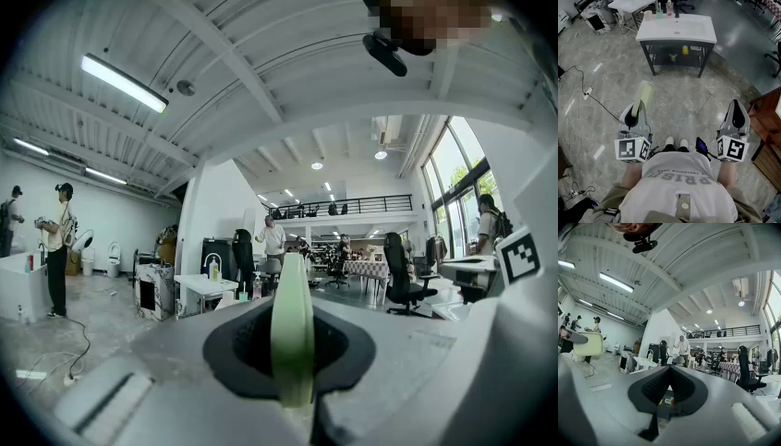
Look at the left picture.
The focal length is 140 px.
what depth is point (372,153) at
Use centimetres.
567.5
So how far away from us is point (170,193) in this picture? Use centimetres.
356.5
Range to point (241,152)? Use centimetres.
196.3
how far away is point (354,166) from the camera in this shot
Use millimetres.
6335
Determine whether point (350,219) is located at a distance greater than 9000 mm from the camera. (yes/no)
no
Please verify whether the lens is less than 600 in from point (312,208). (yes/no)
yes
